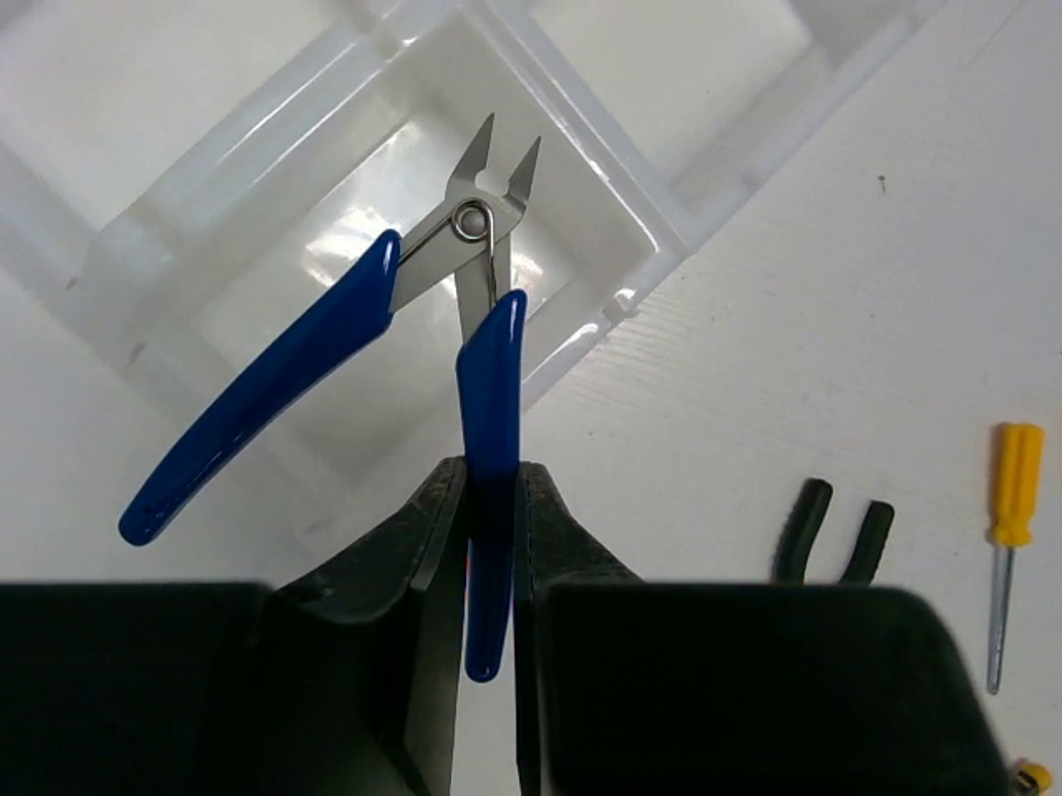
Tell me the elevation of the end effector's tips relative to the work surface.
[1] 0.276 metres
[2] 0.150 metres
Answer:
[2]
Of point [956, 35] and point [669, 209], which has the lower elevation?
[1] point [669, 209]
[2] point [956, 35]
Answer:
[2]
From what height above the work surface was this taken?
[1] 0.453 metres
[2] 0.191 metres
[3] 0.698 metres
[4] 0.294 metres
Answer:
[4]
